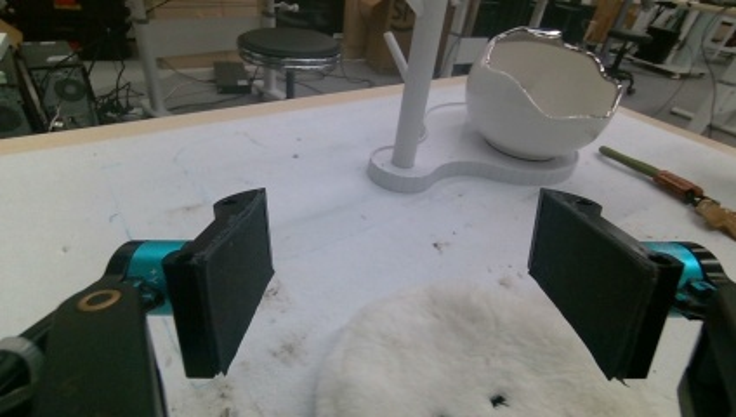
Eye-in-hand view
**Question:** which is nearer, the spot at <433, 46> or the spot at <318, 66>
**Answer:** the spot at <433, 46>

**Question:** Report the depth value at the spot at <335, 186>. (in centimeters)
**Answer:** 31.3 centimeters

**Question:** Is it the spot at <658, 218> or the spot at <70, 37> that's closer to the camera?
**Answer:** the spot at <658, 218>

